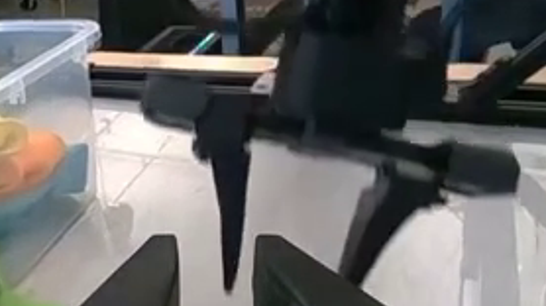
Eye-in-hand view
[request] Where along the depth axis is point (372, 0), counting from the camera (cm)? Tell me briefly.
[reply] Along the camera's viewing axis, point (372, 0) is 27.0 centimeters out.
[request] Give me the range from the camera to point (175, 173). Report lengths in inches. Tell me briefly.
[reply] The distance between the lens and point (175, 173) is 22.9 inches.
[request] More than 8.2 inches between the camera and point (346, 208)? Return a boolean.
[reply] true
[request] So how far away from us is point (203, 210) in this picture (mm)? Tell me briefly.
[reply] In camera coordinates, point (203, 210) has a depth of 522 millimeters.
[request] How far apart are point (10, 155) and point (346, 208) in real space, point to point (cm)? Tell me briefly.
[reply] The segment joining point (10, 155) and point (346, 208) has a length of 26.3 centimeters.
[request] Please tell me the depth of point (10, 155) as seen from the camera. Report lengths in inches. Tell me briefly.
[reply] Point (10, 155) has a depth from the camera of 16.2 inches.
